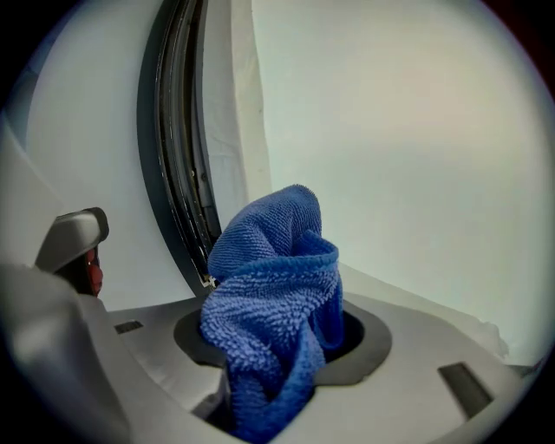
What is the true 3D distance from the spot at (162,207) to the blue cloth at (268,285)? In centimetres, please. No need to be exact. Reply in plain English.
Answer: Between the spot at (162,207) and the blue cloth at (268,285), the distance is 18 cm.
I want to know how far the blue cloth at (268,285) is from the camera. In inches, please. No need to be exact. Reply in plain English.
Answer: The distance between the lens and the blue cloth at (268,285) is 2 in.
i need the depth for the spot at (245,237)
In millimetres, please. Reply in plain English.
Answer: The distance from the camera to the spot at (245,237) is 75 mm.
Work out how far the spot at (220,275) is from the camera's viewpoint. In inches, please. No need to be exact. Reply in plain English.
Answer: The spot at (220,275) lies at roughly 3 in from the camera.
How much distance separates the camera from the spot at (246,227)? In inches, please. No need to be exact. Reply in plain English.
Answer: Seen from the camera, the spot at (246,227) lies at a depth of 3 in.
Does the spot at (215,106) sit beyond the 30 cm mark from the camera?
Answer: No
